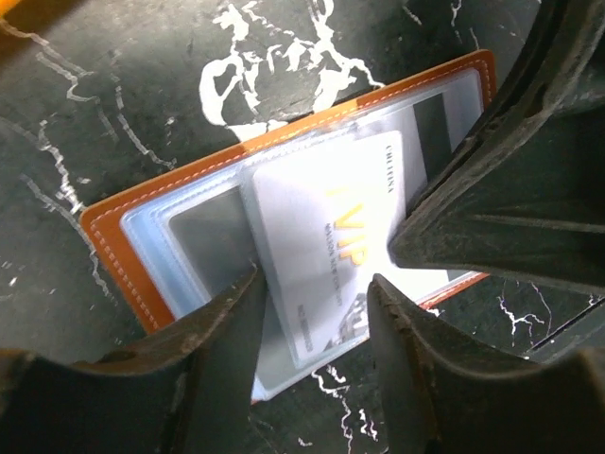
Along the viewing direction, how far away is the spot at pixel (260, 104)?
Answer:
0.140 m
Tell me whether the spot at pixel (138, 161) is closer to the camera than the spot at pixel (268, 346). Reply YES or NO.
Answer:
YES
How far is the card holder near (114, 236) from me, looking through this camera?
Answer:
0.139 m
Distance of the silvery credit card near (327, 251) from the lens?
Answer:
0.152 m
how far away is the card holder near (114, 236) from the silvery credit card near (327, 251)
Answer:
0.074 m
